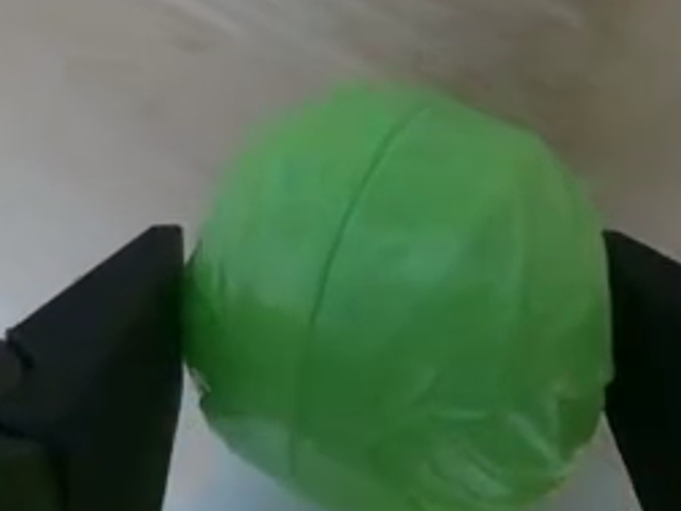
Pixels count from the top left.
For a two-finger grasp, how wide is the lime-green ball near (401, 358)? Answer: 1.7 inches.
